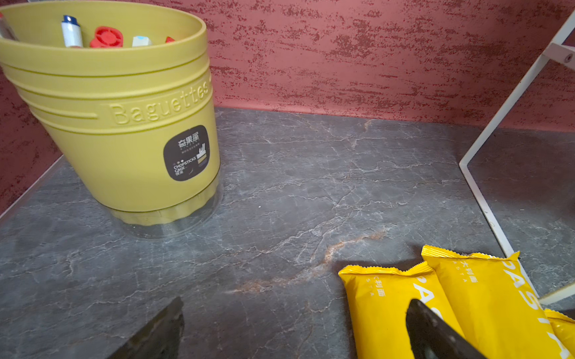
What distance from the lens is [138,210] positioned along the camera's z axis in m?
0.18

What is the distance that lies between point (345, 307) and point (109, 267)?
205mm

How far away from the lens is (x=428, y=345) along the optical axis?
77 millimetres

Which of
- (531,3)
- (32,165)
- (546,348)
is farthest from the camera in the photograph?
(531,3)

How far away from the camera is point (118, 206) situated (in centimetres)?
17.7

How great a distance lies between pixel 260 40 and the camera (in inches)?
14.55

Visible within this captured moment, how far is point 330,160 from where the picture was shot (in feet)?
1.08

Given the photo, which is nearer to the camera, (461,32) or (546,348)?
(546,348)

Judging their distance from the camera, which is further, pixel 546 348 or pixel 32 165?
pixel 32 165

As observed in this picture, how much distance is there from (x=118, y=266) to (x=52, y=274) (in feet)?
0.16

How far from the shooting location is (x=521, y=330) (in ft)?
0.51

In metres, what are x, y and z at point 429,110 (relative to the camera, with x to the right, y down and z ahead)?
(0.298, -0.135, 0.461)

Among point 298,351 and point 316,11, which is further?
point 316,11

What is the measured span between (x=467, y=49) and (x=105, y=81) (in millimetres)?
517

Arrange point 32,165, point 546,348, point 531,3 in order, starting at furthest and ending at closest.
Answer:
1. point 531,3
2. point 32,165
3. point 546,348

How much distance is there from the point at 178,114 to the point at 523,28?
21.85 inches

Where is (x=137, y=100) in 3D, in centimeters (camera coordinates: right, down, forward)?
(-8.4, -4.2, 13.0)

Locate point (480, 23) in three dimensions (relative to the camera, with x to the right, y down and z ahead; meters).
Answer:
(0.317, -0.240, 0.362)

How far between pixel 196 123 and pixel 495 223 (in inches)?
13.74

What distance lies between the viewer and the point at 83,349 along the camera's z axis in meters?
0.15

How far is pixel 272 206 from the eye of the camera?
0.845 ft

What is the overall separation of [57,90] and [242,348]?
183 millimetres

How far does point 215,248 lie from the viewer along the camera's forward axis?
0.22 metres
